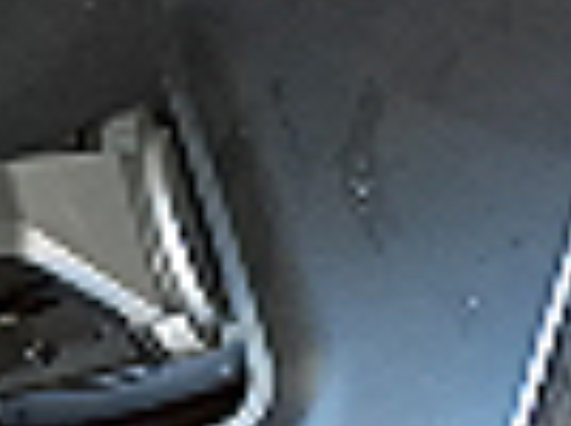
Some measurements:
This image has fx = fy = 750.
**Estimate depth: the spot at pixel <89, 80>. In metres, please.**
0.451 metres

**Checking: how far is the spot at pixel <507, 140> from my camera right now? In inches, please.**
15.7 inches

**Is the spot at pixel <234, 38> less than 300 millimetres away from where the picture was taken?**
no

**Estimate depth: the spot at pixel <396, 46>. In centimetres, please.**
40.7 centimetres

